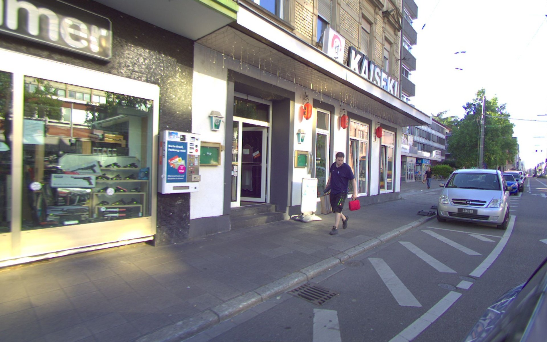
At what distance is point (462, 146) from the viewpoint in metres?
47.9

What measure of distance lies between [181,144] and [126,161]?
1.29 metres

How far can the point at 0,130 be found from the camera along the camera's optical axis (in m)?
12.9

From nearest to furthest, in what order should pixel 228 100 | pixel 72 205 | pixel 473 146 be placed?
1. pixel 72 205
2. pixel 228 100
3. pixel 473 146

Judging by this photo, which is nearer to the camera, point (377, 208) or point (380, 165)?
point (377, 208)

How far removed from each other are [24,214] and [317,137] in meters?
7.73

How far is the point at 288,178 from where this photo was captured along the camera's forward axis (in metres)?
7.64

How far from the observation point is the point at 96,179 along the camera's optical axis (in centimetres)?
472

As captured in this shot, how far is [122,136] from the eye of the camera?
531 centimetres

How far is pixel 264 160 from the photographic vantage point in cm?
805

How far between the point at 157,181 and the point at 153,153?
46 centimetres

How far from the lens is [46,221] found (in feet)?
13.1

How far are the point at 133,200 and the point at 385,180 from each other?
11105 mm

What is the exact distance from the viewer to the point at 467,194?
26.1 feet

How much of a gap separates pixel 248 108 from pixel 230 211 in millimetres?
3585

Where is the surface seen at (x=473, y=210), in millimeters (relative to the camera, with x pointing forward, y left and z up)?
(7675, -5522, -1112)

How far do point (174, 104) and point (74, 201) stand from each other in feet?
7.11

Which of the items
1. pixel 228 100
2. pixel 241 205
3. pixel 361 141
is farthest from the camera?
pixel 361 141

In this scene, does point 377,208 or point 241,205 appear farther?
point 377,208

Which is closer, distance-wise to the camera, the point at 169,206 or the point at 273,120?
the point at 169,206

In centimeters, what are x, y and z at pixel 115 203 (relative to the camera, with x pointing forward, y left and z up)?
(488, 267, -60)

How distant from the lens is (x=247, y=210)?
6972mm

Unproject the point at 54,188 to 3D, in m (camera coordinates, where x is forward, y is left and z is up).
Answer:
(4.39, 3.34, -0.31)
